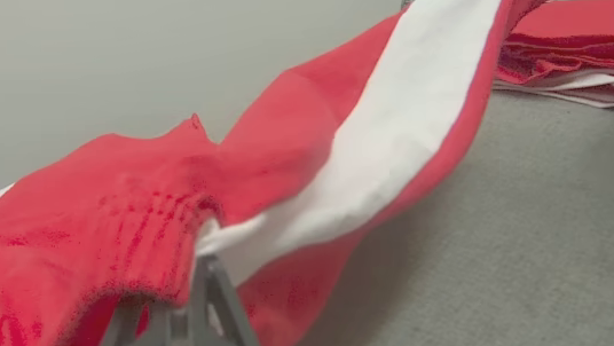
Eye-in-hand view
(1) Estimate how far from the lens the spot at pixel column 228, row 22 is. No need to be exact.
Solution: Depth: 33 in.
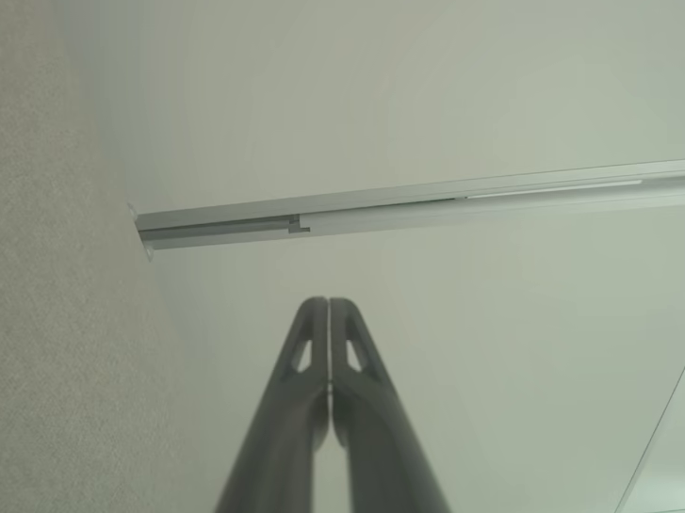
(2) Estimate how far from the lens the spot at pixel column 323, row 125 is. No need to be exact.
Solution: Depth: 25 in.
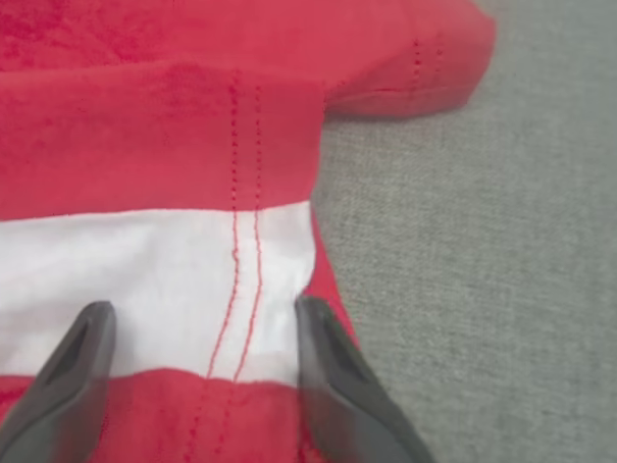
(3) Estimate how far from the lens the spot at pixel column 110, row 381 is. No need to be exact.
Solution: Depth: 4 in.
